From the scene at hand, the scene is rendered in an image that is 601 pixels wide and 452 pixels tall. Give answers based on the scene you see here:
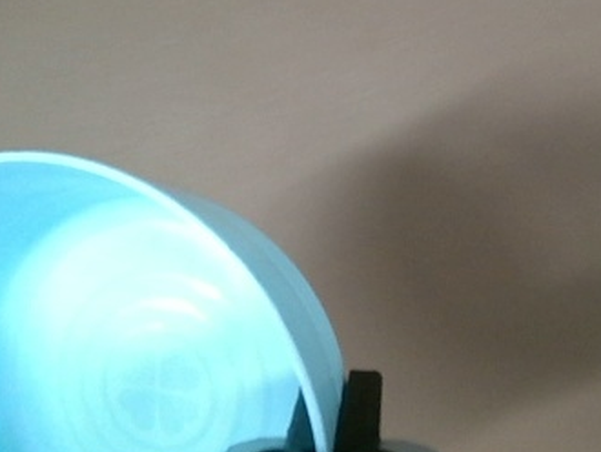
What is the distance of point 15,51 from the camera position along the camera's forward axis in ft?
1.09

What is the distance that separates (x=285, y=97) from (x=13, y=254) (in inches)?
5.84

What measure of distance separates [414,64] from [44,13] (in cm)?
17.0

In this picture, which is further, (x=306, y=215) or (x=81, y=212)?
(x=306, y=215)

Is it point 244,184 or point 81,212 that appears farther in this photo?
point 244,184

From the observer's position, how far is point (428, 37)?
0.28 m

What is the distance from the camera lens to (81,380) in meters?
0.19

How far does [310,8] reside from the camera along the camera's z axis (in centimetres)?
28.8

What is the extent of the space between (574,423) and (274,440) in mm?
189

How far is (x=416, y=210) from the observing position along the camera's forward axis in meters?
0.29

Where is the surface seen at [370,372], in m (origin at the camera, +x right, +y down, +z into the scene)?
(0.016, 0.032, 0.158)

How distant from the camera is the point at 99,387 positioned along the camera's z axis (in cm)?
18.5

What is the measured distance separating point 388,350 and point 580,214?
3.90 inches

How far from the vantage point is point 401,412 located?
309 mm

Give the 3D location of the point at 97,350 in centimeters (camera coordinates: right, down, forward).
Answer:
(-4.9, 3.0, 18.5)

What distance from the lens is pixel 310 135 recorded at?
29.8cm

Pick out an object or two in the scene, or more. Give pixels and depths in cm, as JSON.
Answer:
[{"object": "blue bowl", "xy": [40, 354], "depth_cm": 18.6}]
